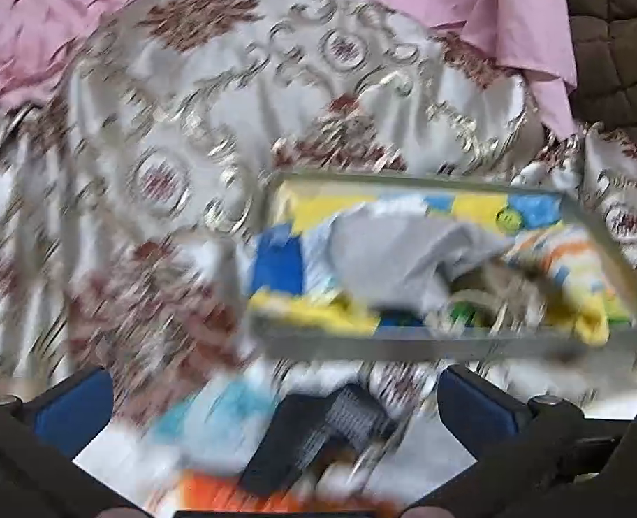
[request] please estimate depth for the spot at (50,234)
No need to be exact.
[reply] 361 millimetres
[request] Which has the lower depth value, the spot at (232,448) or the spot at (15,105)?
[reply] the spot at (232,448)
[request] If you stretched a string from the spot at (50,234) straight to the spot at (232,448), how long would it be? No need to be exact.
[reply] 229 millimetres
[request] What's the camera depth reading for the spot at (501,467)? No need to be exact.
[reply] 73 millimetres
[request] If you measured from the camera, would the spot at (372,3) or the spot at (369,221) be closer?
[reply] the spot at (369,221)
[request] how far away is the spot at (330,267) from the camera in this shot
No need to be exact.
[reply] 420 millimetres
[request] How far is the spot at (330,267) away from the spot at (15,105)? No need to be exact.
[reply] 445 millimetres
